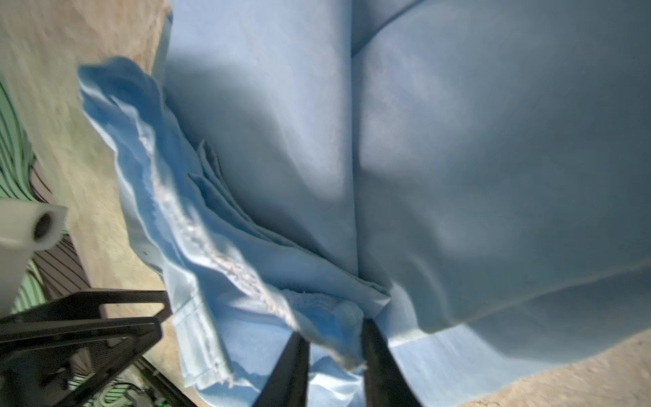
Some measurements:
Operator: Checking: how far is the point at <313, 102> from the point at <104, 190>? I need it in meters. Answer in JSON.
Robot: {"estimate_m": 0.339}
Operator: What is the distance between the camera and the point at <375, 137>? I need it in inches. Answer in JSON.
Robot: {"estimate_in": 3.8}
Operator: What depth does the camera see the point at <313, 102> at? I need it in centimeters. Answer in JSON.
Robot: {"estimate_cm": 8.8}
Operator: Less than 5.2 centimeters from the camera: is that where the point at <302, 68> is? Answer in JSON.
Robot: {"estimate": false}
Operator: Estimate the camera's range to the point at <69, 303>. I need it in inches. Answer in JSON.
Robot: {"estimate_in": 7.4}
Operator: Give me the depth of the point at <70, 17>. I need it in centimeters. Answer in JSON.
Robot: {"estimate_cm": 20.0}
